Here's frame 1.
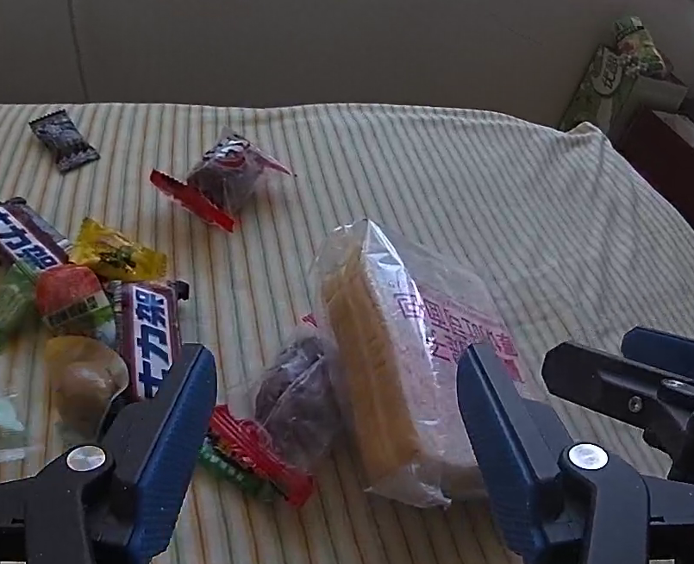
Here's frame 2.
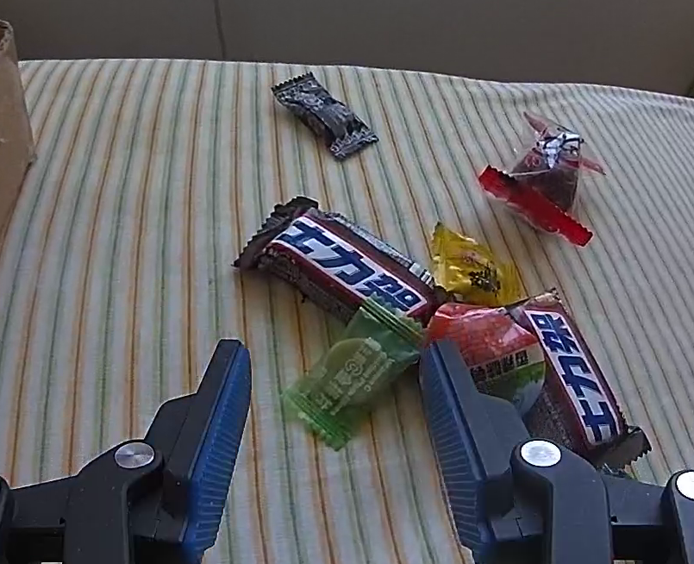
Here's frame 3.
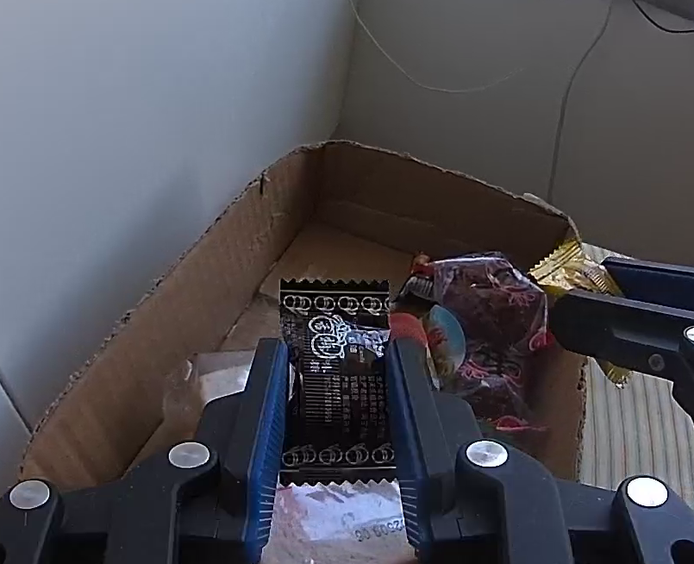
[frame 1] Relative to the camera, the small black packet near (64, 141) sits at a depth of 0.28 metres.
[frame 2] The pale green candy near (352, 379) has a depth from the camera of 0.16 metres.
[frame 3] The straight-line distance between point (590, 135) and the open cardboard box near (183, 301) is 0.62 metres.
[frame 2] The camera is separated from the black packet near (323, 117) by 0.24 metres.
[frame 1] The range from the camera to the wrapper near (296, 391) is 0.20 metres.
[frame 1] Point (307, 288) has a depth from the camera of 0.27 metres.
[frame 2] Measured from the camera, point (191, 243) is 0.19 metres away.
